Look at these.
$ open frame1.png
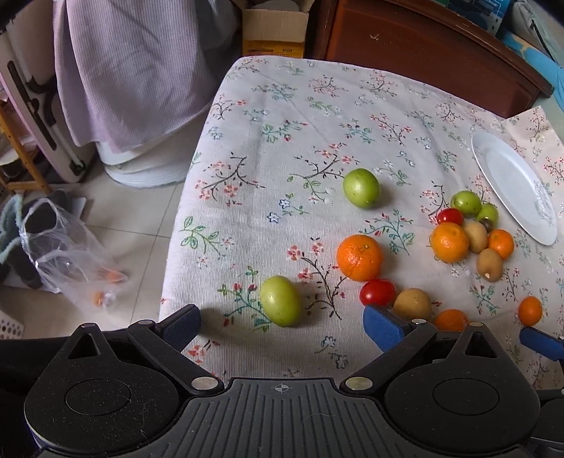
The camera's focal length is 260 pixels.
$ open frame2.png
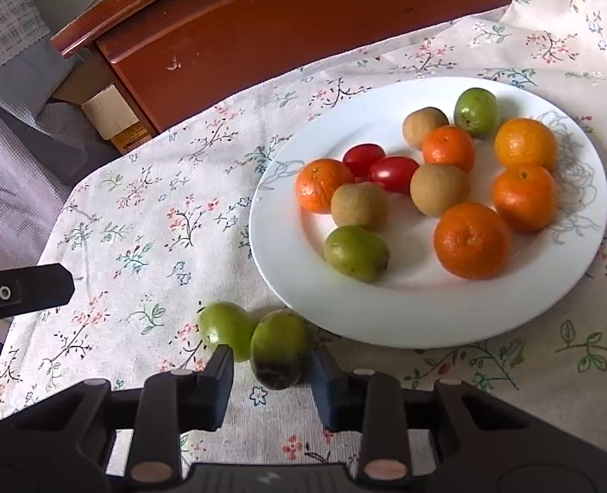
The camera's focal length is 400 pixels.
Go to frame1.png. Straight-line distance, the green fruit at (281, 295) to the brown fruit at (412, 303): 0.09 metres.
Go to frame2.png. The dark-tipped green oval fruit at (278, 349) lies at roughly 0.14 metres from the camera.
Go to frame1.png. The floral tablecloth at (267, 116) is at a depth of 0.26 metres.
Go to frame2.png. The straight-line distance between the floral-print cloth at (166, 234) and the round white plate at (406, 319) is 0.20 metres.
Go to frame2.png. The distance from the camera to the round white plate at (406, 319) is 0.16 metres.
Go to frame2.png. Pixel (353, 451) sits 0.14 metres from the camera.
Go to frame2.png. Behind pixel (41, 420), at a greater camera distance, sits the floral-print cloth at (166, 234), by 0.22 metres.
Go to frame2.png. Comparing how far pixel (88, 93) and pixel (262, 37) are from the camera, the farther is pixel (88, 93).
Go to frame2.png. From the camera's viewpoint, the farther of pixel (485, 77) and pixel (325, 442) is pixel (485, 77).
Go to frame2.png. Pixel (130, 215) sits 0.33 metres from the camera.
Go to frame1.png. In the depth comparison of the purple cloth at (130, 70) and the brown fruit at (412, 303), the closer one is the brown fruit.
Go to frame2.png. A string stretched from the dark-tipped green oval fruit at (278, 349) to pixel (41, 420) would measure 0.09 metres.
